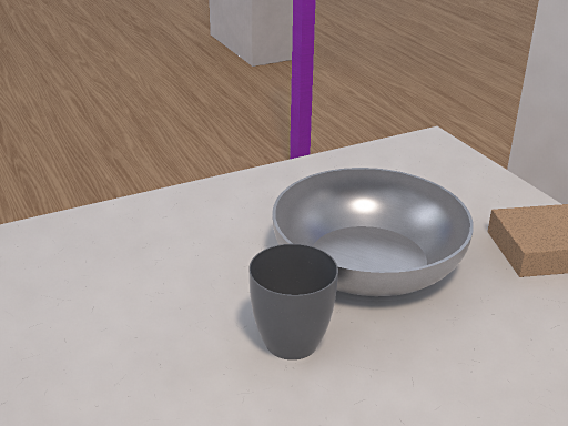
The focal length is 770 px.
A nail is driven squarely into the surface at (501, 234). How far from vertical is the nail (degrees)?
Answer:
89°
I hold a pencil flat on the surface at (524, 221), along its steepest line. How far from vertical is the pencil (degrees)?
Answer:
90°
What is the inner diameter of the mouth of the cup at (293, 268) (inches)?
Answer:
3 inches
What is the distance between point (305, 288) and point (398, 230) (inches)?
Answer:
9 inches
